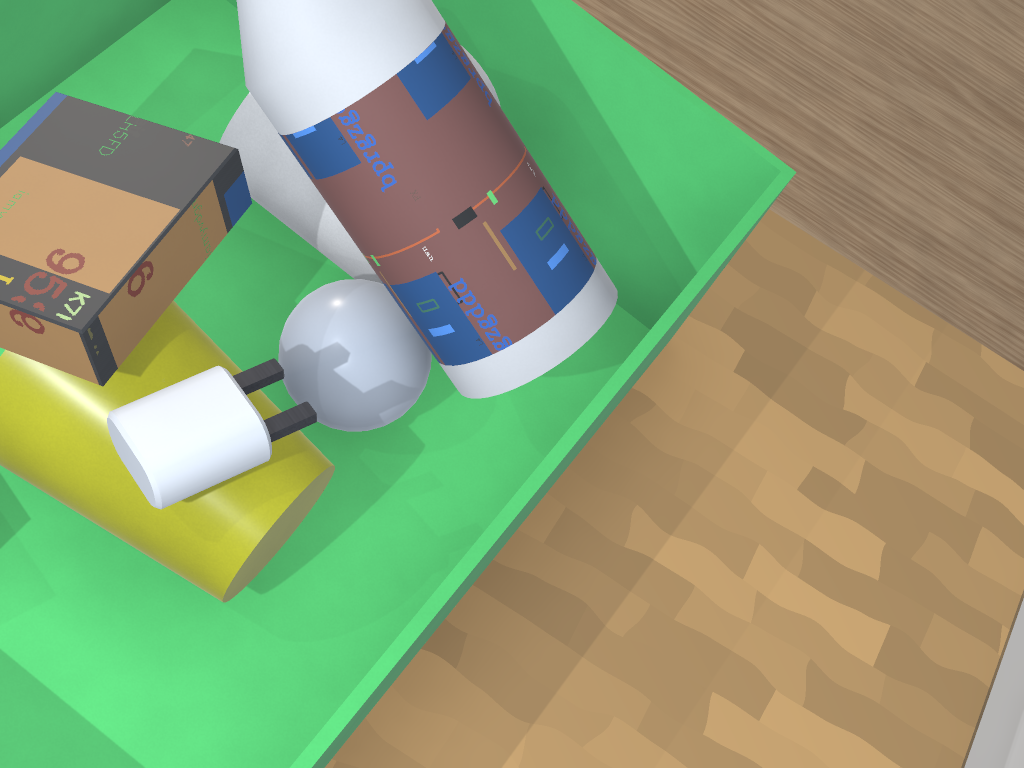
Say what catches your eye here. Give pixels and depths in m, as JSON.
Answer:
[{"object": "plug", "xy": [200, 432], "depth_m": 0.556}, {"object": "box", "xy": [104, 230], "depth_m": 0.561}]

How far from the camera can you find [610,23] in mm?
2168

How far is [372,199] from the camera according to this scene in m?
0.598

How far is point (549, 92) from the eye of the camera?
70.8 cm

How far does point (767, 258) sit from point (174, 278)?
326 mm

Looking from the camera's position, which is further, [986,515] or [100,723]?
[986,515]

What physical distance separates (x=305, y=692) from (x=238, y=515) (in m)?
0.083

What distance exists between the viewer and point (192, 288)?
2.294 ft

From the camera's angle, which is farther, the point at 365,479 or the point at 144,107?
the point at 144,107

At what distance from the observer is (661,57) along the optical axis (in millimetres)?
2166

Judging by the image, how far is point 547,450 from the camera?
715mm

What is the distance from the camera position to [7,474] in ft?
2.083

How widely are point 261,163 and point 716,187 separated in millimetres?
173

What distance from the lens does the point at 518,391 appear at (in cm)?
72.5

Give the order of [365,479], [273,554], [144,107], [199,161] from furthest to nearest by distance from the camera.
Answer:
[144,107]
[365,479]
[273,554]
[199,161]

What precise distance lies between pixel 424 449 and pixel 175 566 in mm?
131

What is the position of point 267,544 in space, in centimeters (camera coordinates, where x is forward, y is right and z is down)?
(60.2, -8.1, 5.3)

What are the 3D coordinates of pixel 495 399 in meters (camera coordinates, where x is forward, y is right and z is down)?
(0.719, -0.007, 0.006)
